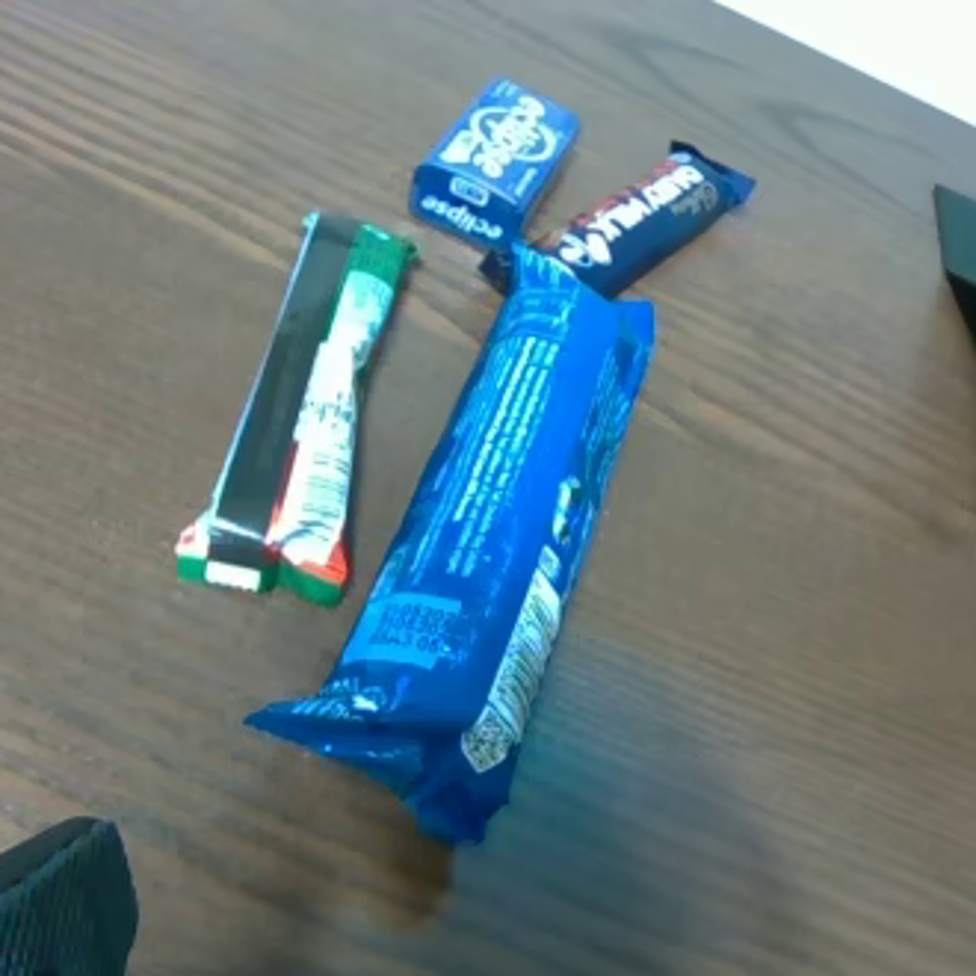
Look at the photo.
If a depth cutoff kept only the closer of the small blue packet at pixel (480, 178) and the long blue packet at pixel (415, 714), would the small blue packet at pixel (480, 178) be kept? Format: JSON -> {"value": "no"}
In 'the small blue packet at pixel (480, 178) is ___ the camera than the long blue packet at pixel (415, 714)', which phrase, closer to or farther from, would make the sentence wrong? Format: JSON -> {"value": "closer to"}
